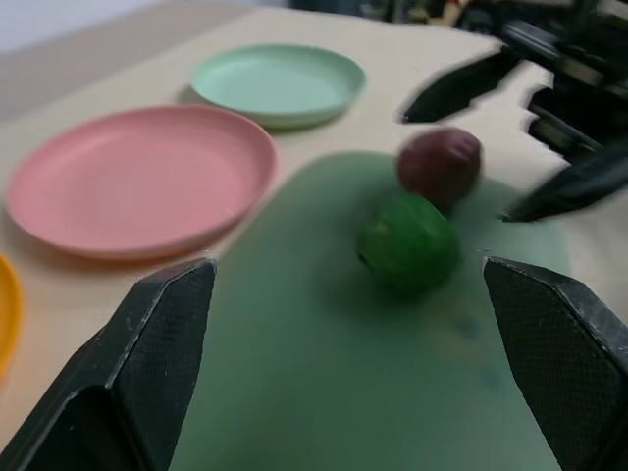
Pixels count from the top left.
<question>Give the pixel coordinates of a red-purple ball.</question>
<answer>(442, 165)</answer>
